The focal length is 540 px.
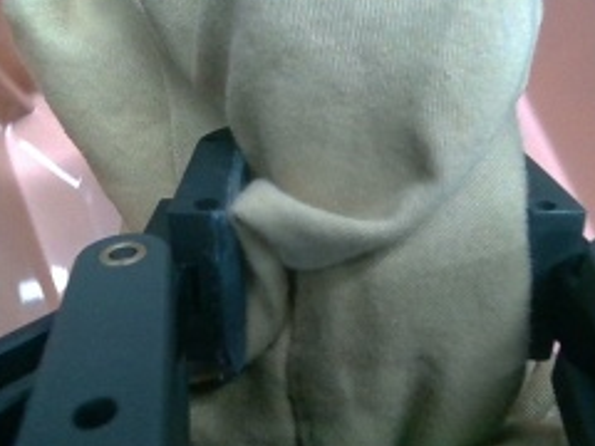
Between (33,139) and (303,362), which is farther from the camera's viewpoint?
(33,139)

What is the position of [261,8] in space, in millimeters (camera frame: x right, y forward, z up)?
(-5, 79, 32)

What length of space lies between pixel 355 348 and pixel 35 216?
129 millimetres

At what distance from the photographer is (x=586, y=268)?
0.08m

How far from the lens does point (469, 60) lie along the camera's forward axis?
77 mm

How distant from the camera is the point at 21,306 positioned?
16.3 centimetres

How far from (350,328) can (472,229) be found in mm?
24

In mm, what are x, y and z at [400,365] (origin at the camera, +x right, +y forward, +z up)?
(16, 84, -22)

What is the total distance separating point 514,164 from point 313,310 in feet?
0.13

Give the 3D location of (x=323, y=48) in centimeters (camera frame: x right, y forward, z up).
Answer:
(0.4, 7.8, 2.5)

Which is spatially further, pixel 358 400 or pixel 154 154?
pixel 154 154

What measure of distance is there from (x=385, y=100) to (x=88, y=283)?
48 millimetres

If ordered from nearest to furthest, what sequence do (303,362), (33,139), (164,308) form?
(164,308) → (303,362) → (33,139)

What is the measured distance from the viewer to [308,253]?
0.274ft

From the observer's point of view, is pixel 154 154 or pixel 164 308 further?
pixel 154 154

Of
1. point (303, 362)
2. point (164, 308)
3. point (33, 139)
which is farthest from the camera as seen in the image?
point (33, 139)

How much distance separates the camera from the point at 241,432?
0.09 metres

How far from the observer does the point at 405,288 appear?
82 mm

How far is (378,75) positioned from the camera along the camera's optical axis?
0.08 m

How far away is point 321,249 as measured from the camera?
8.2 cm

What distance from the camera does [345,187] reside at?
83mm

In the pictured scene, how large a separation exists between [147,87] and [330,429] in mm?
71

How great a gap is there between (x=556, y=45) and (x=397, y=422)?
151 mm
